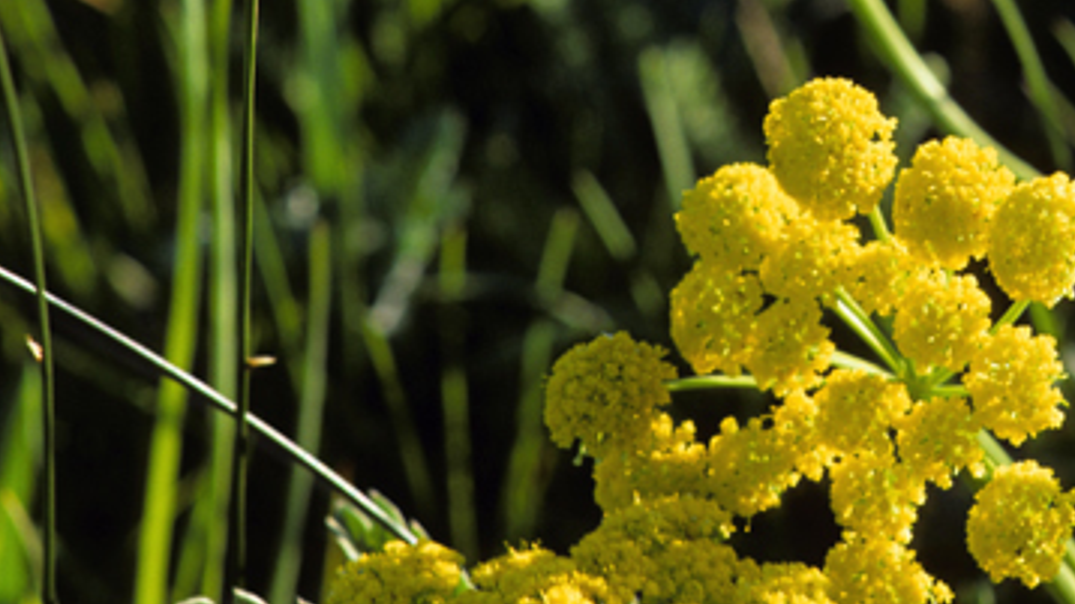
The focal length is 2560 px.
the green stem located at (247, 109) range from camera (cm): 26
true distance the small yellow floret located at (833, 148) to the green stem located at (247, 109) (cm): 6
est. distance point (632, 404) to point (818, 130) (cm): 3
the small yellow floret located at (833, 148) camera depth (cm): 25
